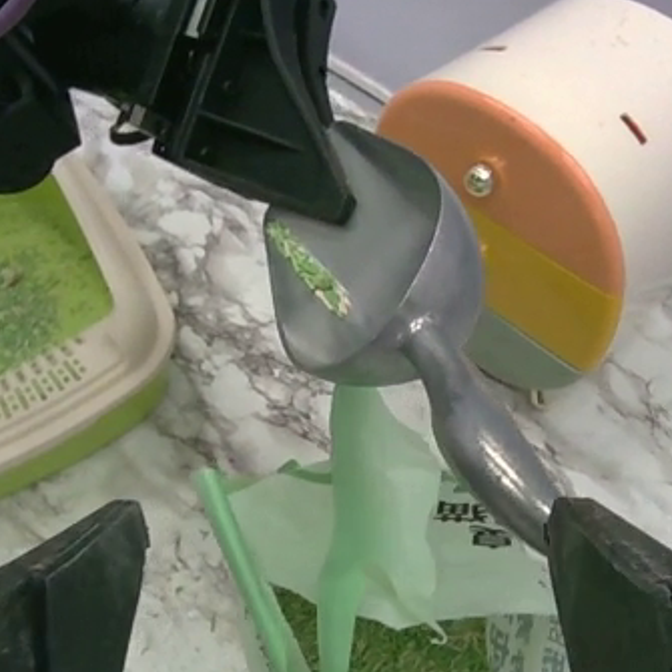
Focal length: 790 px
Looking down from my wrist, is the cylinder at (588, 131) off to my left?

No

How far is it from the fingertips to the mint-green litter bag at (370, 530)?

I estimate 8.3 inches.

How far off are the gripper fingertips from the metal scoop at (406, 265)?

About 4.9 inches.

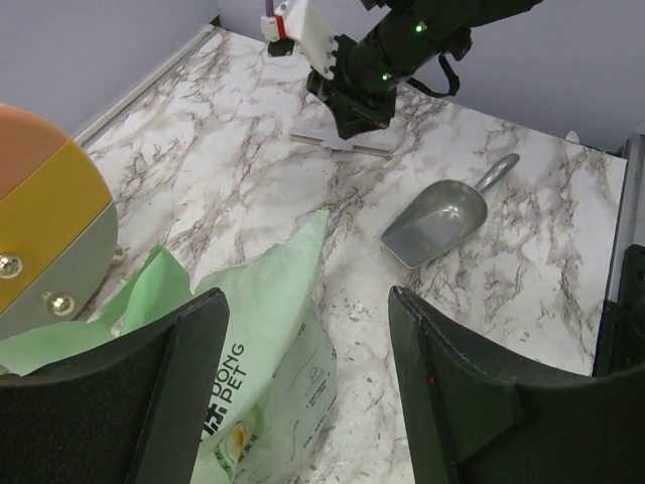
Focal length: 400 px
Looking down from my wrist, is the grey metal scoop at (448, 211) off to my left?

No

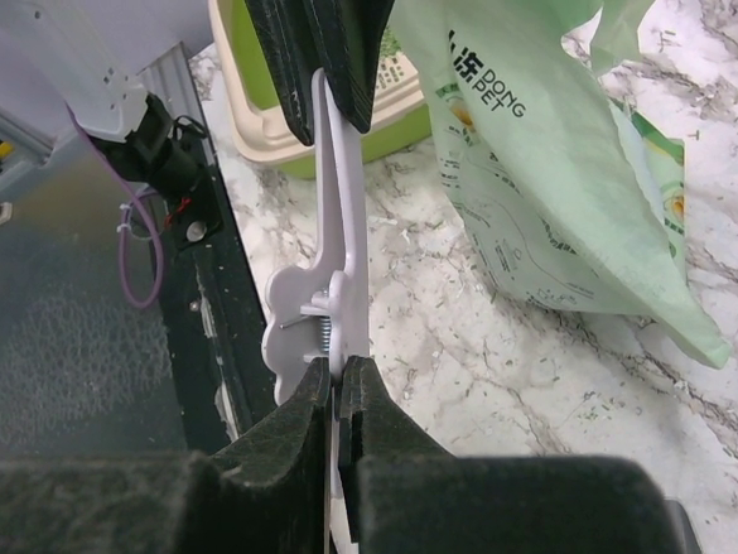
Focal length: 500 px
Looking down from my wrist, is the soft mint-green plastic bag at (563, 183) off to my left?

No

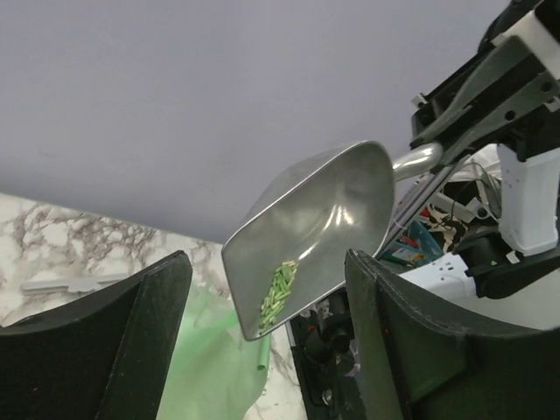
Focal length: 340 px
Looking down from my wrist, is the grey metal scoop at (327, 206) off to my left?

No

